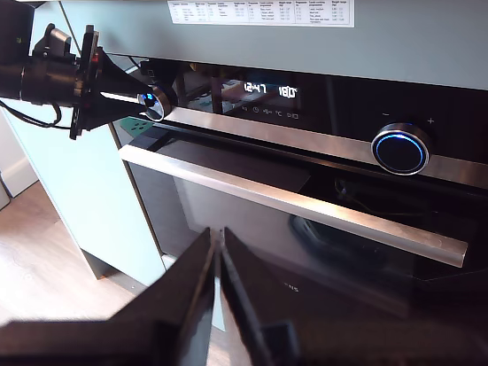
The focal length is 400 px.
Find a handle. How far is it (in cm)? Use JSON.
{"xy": [293, 201], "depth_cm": 53.2}
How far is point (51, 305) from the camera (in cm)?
135.8
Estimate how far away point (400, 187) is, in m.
0.483
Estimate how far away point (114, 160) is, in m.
0.804
